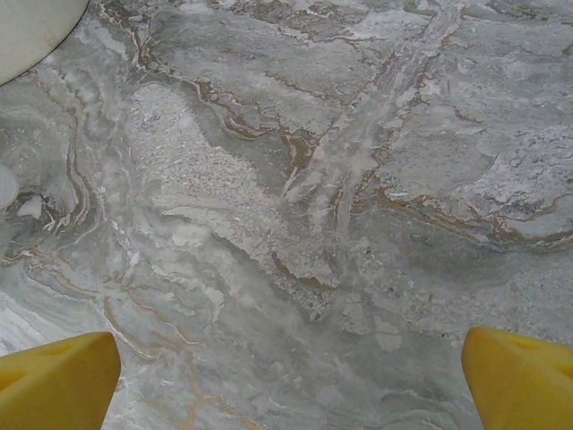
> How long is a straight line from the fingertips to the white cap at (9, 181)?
9.1 inches, roughly.
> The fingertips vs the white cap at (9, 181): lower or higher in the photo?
The fingertips are lower in the photo.
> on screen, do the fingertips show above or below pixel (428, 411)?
The fingertips appear above pixel (428, 411) in the camera image.
